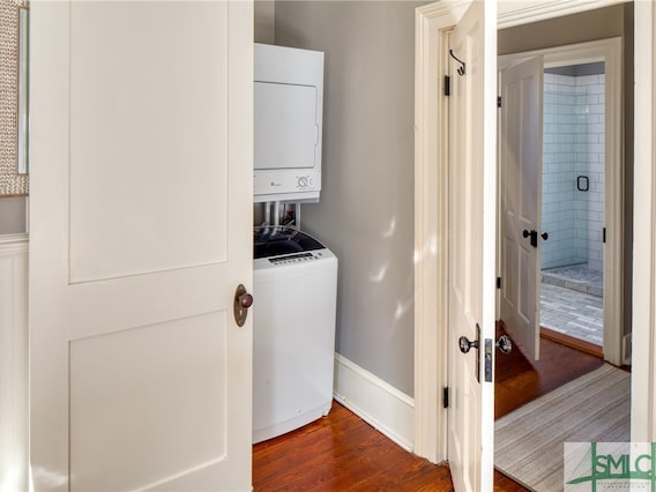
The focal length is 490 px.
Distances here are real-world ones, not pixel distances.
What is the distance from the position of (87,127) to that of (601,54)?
11.6 ft

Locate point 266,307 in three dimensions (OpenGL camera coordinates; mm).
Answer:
(-302, -301, -2361)

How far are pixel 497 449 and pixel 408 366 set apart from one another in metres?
0.63

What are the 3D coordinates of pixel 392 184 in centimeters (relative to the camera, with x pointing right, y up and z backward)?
(31, 30, -240)

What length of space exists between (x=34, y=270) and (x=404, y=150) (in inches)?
63.4

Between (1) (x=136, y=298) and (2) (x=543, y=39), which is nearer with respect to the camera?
(1) (x=136, y=298)

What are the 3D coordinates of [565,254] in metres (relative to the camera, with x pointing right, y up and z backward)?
(3.03, -0.11, -6.31)

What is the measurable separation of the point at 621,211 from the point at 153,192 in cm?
320

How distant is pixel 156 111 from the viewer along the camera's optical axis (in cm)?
155

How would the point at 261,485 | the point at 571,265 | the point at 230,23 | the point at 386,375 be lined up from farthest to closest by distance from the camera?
the point at 571,265
the point at 386,375
the point at 261,485
the point at 230,23

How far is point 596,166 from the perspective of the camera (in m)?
5.98

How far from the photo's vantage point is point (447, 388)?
7.45 ft

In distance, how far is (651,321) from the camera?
1.57 meters

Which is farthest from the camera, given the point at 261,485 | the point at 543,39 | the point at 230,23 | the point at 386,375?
the point at 543,39

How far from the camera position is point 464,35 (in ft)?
5.62

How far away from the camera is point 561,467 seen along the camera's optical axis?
91.1 inches

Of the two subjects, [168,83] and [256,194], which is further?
[256,194]

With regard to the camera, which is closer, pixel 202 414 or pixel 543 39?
pixel 202 414

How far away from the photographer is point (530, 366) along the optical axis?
349 centimetres

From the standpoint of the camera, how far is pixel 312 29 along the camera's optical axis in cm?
287

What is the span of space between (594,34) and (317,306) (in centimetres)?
284

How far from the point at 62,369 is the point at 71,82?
2.81 ft

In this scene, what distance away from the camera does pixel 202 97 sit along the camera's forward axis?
5.38 ft
